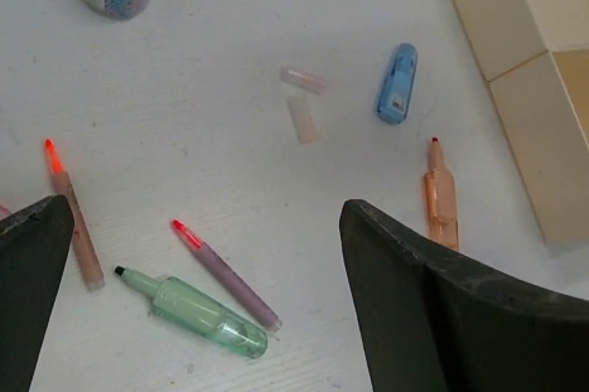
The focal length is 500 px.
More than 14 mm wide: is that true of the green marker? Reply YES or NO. YES.
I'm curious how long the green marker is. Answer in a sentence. The estimated length of the green marker is 117 mm.
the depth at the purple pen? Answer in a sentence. Along the camera's viewing axis, the purple pen is 348 mm out.
